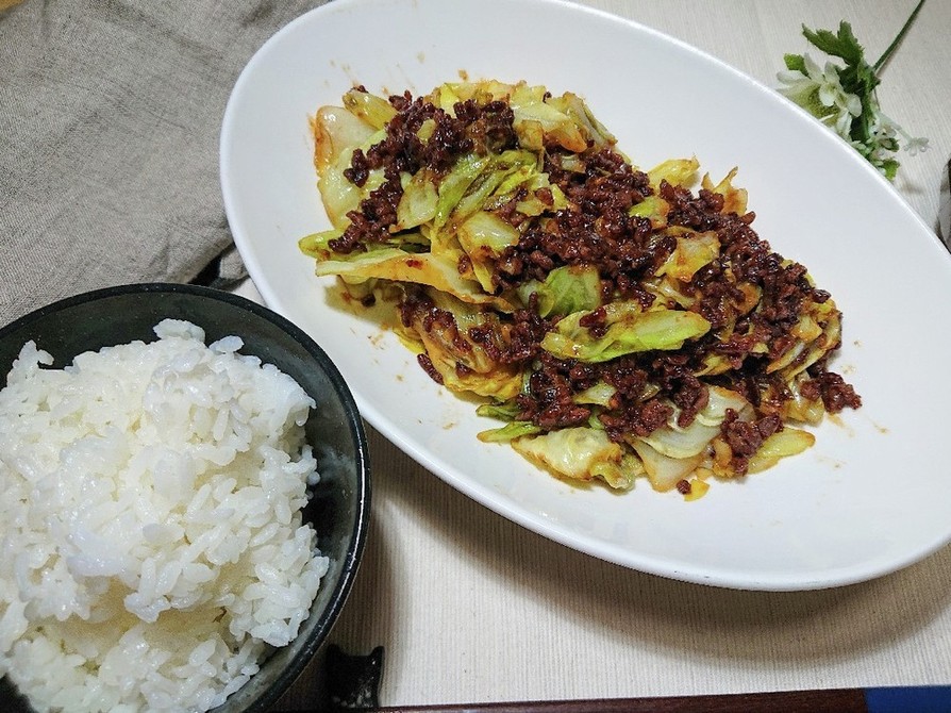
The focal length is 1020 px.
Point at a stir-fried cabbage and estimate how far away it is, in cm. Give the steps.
Pixel: (576, 284)
Opposite edges: (312, 127), (810, 433)
Span in pixels = √((810 - 312)² + (433 - 127)²) = 584 px
Real span ≈ 19.3 cm
Distance = focal length · real span / span in pixels = 1020 · 19.3 / 584 = 33.7 cm
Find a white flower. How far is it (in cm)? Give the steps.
Pixel: (821, 95)
Opposite edges: (786, 70), (853, 118)
Span in pixels = √((853 - 786)² + (118 - 70)²) = 82 px
Real span ≈ 3.4 cm
Distance = focal length · real span / span in pixels = 1020 · 3.4 / 82 = 42.3 cm
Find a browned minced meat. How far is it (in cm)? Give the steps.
Pixel: (620, 280)
Opposite edges: (356, 152), (858, 403)
Span in pixels = √((858 - 356)² + (403 - 152)²) = 561 px
Real span ≈ 18.6 cm
Distance = focal length · real span / span in pixels = 1020 · 18.6 / 561 = 33.8 cm
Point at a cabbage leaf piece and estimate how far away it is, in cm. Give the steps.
Pixel: (412, 274)
Opposite edges: (318, 263), (512, 305)
Span in pixels = √((512 - 318)² + (305 - 263)²) = 198 px
Real span ≈ 6.5 cm
Distance = focal length · real span / span in pixels = 1020 · 6.5 / 198 = 33.5 cm
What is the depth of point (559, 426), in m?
0.33
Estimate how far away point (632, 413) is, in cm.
33.1
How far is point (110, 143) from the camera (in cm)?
38.4
